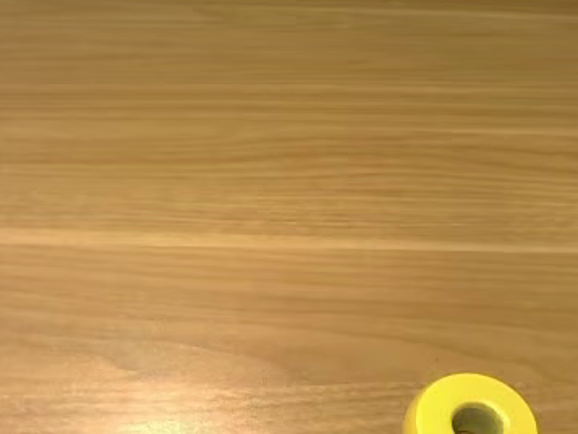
Which has the lower depth value, the surface at 63,41 or the surface at 305,183? the surface at 305,183
For this image, is the camera closer to the surface at 245,60 or not, when compared with the surface at 499,180? Write 1 for yes and 0 for no. 0
What's the depth to the surface at 31,81? 43.8 centimeters
If I'm looking through this camera, how far away is the surface at 544,389? 24.1 centimeters
Quick one: depth of the surface at 250,182? 35.0 centimeters
